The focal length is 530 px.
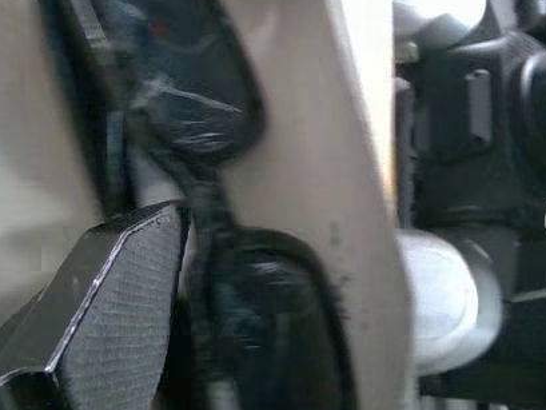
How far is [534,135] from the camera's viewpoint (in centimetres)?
27.8

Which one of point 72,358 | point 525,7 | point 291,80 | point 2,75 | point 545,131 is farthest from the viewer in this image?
point 525,7

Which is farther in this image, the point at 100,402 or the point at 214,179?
the point at 214,179

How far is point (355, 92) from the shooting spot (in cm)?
14.4

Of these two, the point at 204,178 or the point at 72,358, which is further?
the point at 204,178

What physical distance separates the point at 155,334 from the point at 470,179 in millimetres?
265

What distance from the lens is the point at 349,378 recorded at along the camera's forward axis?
13.5cm

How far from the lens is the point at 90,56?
0.105 meters

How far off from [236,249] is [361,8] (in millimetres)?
103

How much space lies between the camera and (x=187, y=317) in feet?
0.326

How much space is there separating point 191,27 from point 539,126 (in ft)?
0.720

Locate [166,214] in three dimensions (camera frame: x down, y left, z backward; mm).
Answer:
(2, 19, -97)

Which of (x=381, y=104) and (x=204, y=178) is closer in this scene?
(x=204, y=178)

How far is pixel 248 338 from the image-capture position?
108 mm

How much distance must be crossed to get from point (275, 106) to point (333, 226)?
0.123 feet

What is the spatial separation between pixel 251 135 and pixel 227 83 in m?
0.015

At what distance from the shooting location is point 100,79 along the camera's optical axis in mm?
106

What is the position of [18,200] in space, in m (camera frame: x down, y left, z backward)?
(-0.001, 0.050, -0.108)

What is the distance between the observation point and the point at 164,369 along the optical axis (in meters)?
0.103

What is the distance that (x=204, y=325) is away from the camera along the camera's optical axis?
0.329 feet

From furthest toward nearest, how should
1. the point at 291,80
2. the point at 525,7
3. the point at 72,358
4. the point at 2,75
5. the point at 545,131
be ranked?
the point at 525,7, the point at 545,131, the point at 291,80, the point at 2,75, the point at 72,358

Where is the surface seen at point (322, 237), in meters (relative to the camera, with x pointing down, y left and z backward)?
(0.009, -0.014, -0.142)
